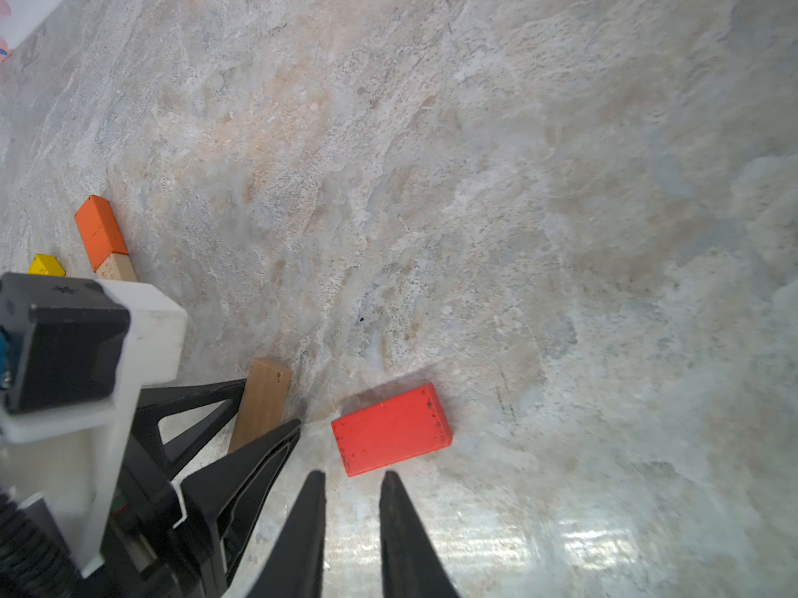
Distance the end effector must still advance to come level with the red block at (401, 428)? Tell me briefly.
About 68 mm.
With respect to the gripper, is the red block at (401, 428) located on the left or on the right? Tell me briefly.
Right for the red block at (401, 428).
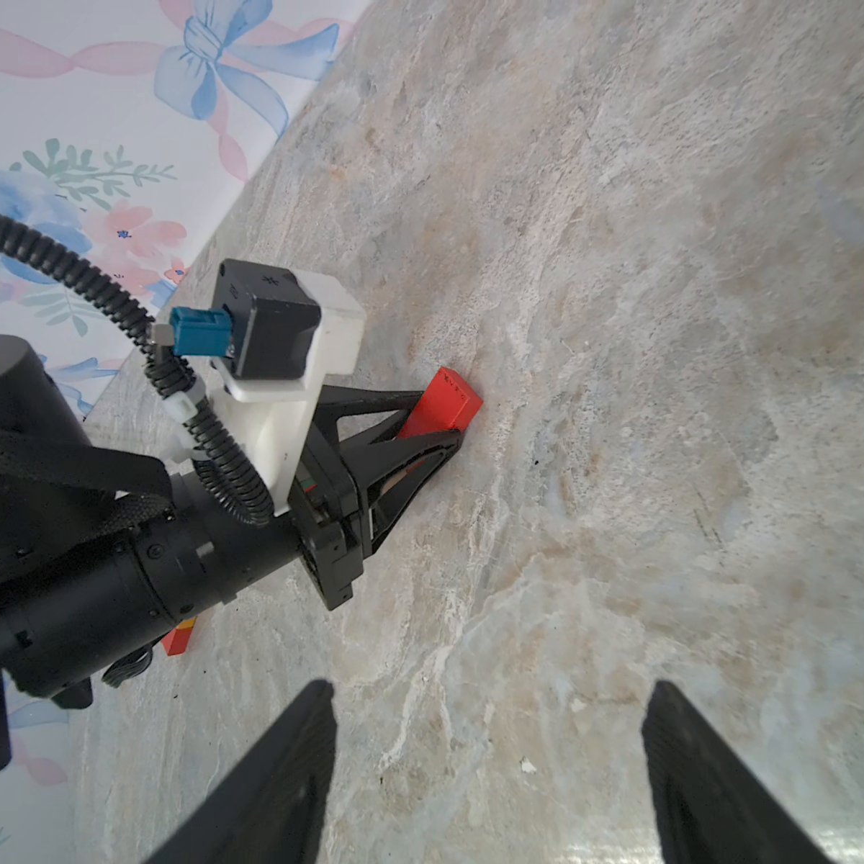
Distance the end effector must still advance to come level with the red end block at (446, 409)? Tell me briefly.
About 198 mm.
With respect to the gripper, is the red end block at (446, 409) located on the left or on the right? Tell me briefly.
Left for the red end block at (446, 409).
